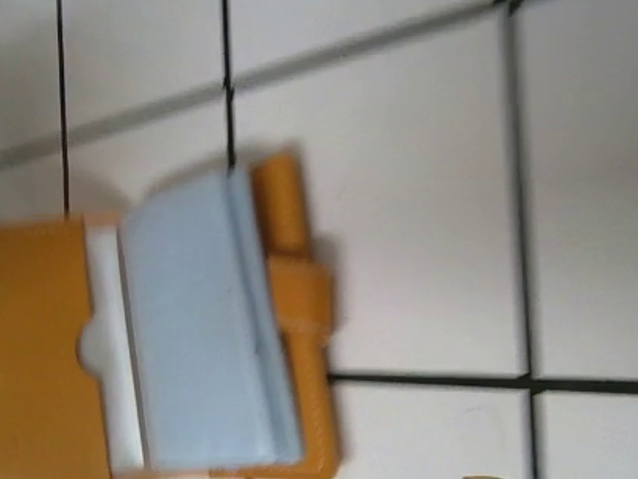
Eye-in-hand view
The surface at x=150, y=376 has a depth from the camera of twenty-two centimetres.
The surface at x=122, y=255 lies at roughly twenty-four centimetres from the camera.
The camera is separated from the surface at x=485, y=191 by seventeen centimetres.
